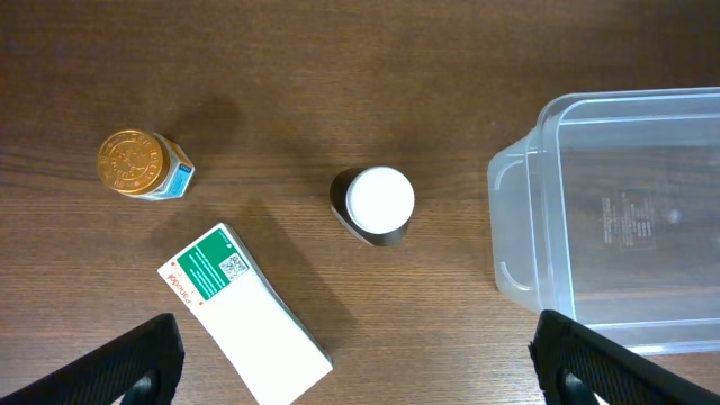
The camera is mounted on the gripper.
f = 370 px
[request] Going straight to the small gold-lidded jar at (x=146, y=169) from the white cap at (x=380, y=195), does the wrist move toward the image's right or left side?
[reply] left
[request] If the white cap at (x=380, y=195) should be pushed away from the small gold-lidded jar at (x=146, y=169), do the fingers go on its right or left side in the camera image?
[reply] left
